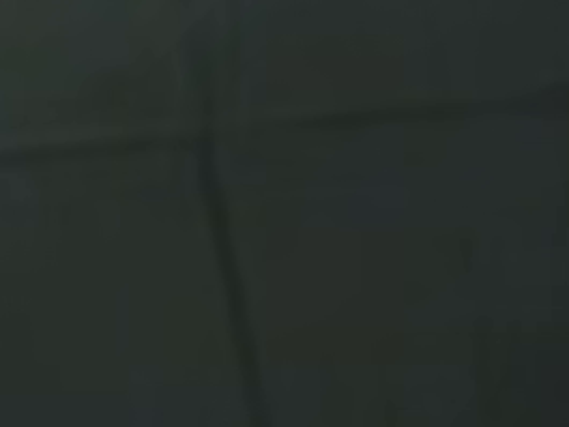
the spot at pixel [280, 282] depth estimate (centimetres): 59.8
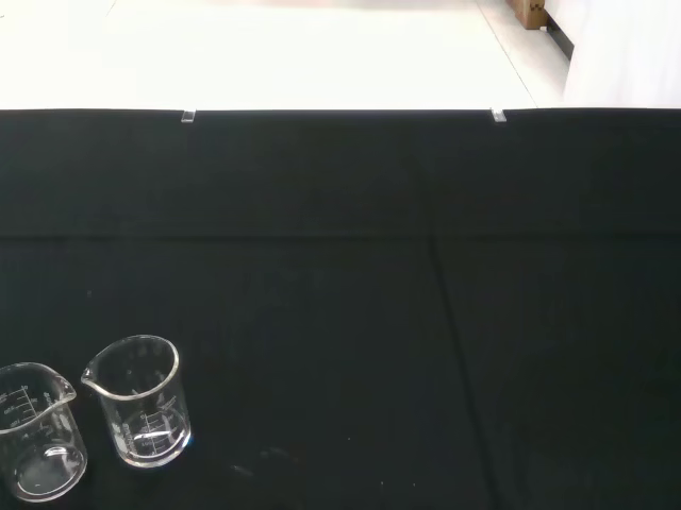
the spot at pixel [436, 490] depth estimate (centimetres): 54.2
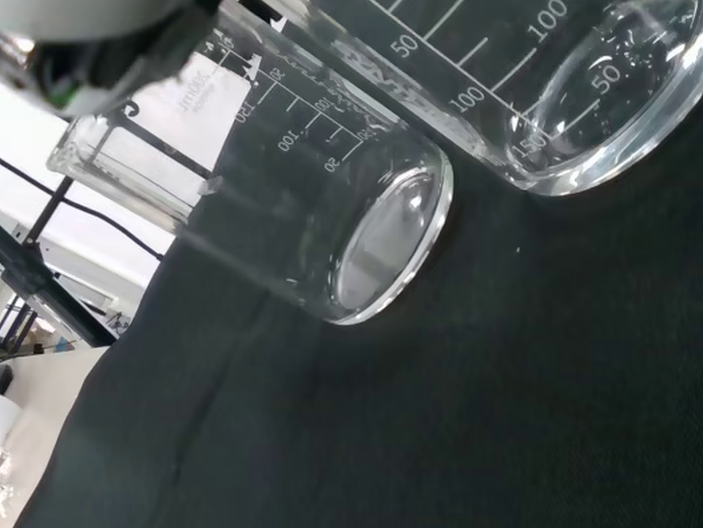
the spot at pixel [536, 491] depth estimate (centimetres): 14.6
